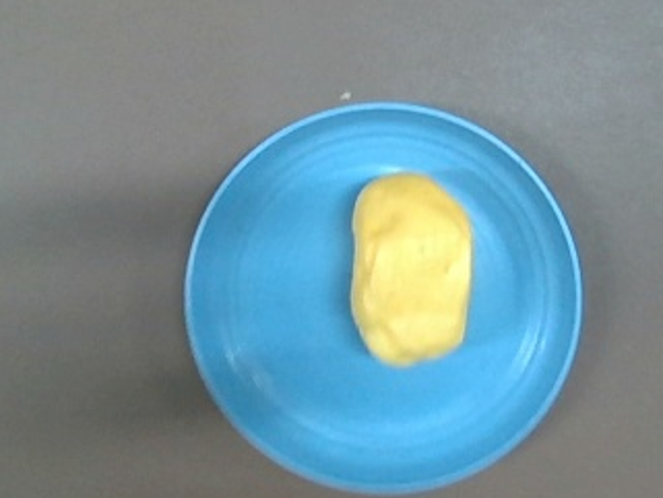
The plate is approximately 0.199 m in width.
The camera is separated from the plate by 0.426 m.
